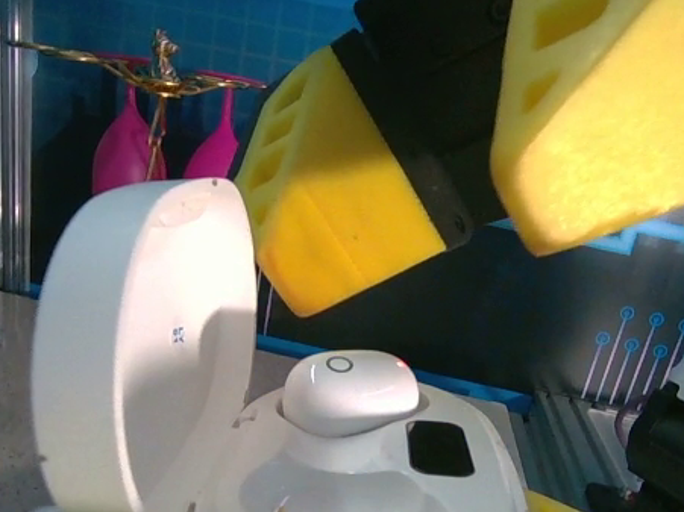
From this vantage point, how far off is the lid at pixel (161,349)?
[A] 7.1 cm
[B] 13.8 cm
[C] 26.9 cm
[A] 7.1 cm
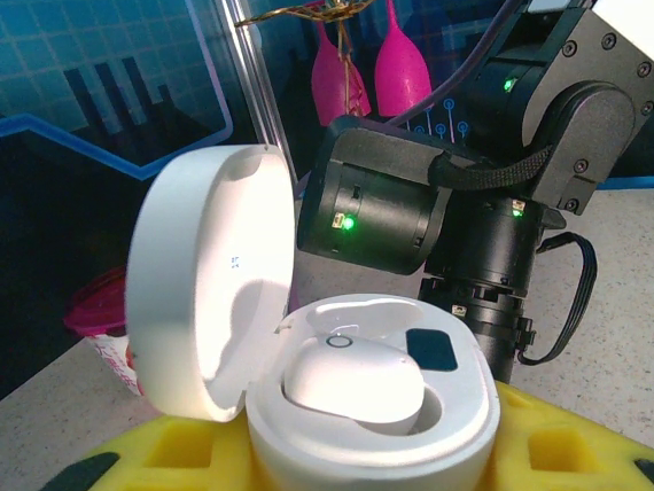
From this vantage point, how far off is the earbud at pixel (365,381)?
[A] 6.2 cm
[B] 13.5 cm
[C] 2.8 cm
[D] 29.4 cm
[A] 6.2 cm
